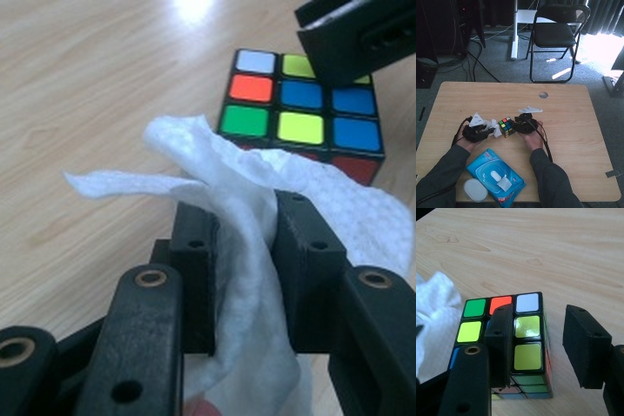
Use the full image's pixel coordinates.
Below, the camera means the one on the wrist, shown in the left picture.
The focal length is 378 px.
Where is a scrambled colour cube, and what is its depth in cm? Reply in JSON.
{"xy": [302, 111], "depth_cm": 13.2}
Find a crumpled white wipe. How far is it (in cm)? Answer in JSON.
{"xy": [221, 163], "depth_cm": 9.1}
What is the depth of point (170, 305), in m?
0.06
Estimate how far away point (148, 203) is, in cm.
17.8
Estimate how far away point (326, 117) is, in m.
0.13
